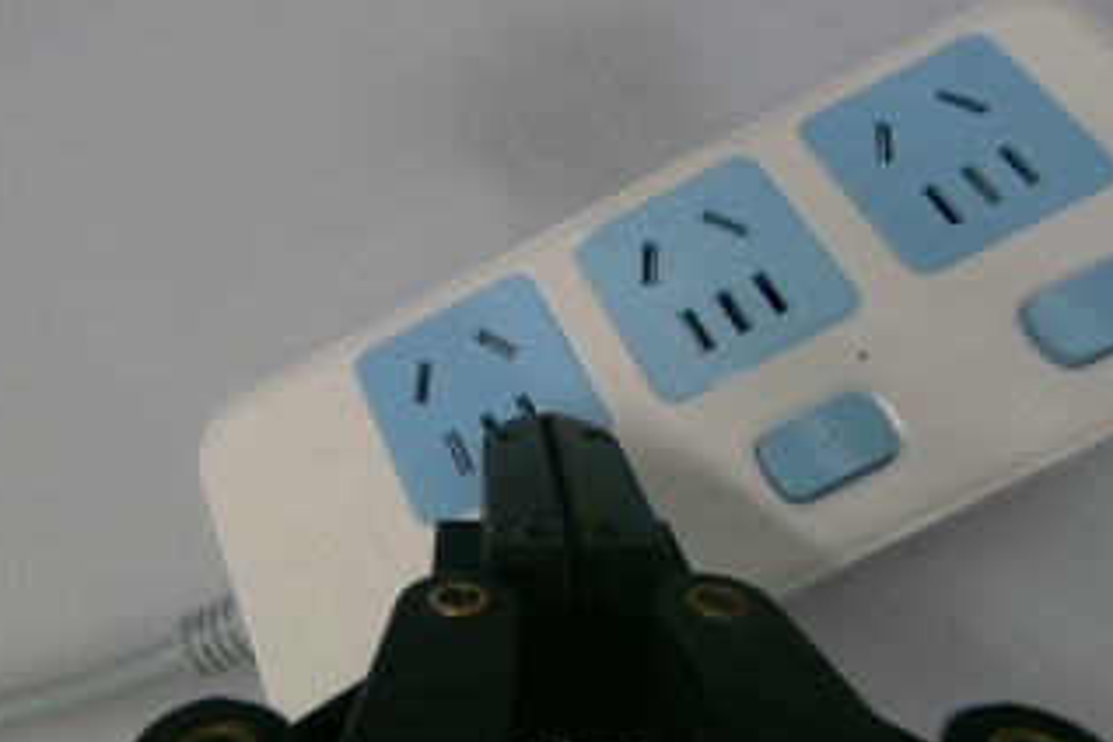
Q1. Cutting away the image from the bottom up, is the blue switch button seen at 827,446 gone before the power strip?
A1. yes

Q2. In standard image coordinates, where y grows downward, which of the blue switch button seen at 827,446 or the power strip has the larger y value?
A2. the blue switch button

